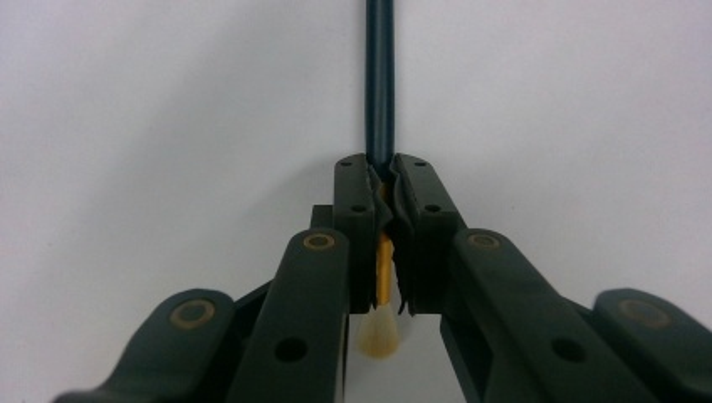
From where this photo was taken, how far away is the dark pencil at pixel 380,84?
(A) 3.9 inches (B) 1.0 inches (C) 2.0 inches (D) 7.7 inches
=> A
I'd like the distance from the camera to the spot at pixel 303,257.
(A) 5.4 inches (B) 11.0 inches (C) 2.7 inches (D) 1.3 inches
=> C
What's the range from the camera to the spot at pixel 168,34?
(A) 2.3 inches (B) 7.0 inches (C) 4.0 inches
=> C
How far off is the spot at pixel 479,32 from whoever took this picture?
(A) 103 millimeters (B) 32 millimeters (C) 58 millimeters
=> A
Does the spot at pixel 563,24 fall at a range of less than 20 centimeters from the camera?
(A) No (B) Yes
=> B
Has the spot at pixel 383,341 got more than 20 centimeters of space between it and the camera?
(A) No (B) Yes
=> A
